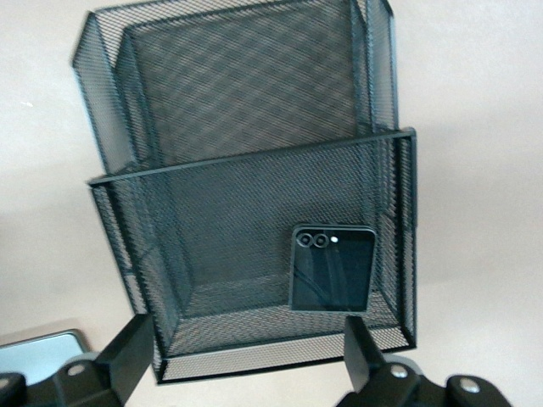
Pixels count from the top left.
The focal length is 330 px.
Prompt: Looking at this photo, what's the depth of the spot at pixel (417,91) (centimeters)? No need to be exact. Just the number.
Response: 38

Prompt: Do you have the small black flip phone in sight? Yes or no?
Response: yes

